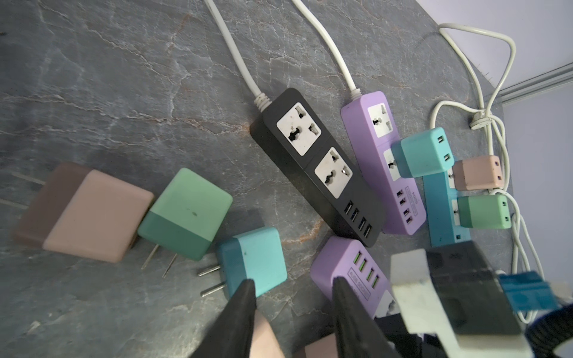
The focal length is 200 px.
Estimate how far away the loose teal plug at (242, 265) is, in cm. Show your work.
Real size: about 6.1 cm
Edges: (198, 275), (284, 257)
Size in pixels = sqrt((284 - 198)^2 + (275 - 257)^2) = 88 px
Depth = focal length * real size / size in pixels = 200 * 6.1 / 88 = 13.9 cm
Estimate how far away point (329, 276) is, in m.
0.173
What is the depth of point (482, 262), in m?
0.093
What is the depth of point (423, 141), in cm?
20.2
